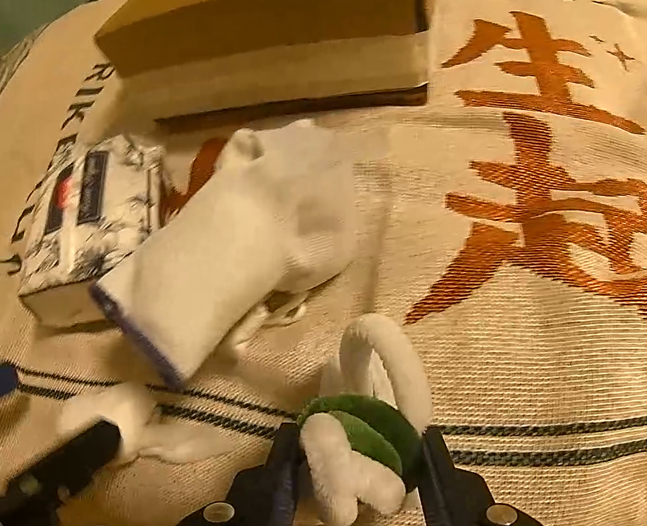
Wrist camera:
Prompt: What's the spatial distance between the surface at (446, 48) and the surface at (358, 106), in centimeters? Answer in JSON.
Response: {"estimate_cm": 10.9}

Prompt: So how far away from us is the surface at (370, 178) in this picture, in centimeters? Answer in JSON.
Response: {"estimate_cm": 22.8}

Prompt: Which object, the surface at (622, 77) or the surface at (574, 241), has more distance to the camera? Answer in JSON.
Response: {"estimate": "surface at (622, 77)"}

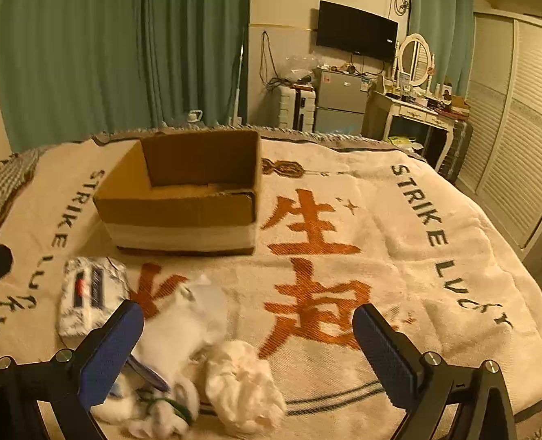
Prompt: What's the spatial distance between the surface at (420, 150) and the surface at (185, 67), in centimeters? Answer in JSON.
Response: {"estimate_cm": 226.8}

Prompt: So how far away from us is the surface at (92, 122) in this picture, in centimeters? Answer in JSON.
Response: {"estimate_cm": 115.0}

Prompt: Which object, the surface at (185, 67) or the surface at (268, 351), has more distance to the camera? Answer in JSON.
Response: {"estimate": "surface at (185, 67)"}

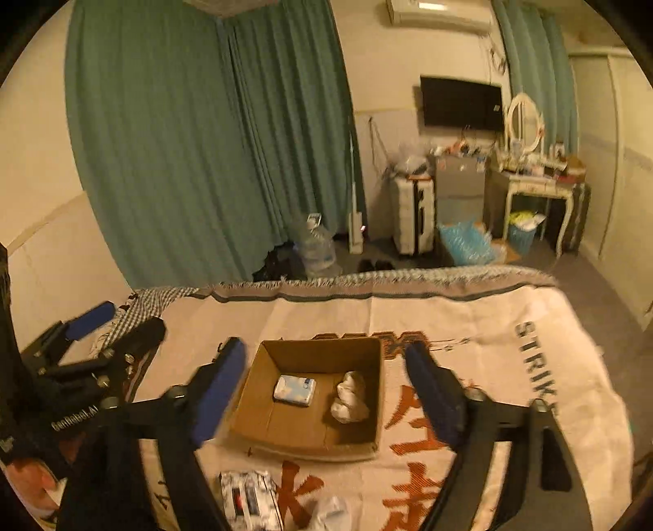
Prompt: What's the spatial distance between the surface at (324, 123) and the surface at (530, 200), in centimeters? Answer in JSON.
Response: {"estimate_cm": 193.2}

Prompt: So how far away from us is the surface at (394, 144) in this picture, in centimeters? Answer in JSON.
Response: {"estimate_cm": 178.1}

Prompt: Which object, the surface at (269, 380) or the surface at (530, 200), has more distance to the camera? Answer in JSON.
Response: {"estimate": "surface at (530, 200)"}

